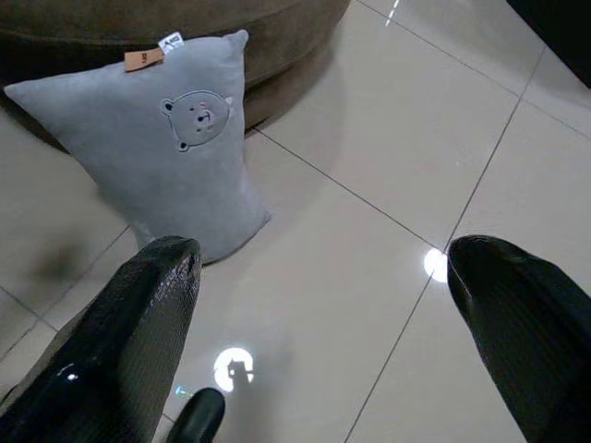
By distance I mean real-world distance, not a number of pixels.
Between the spot at (225, 417) and the spot at (60, 237), the distance is 46.6 centimetres.
Between the spot at (450, 206) and the spot at (282, 205), the distance is 39.2 centimetres.
Between the spot at (26, 320) and the spot at (160, 124), the distance is 46.6 centimetres.
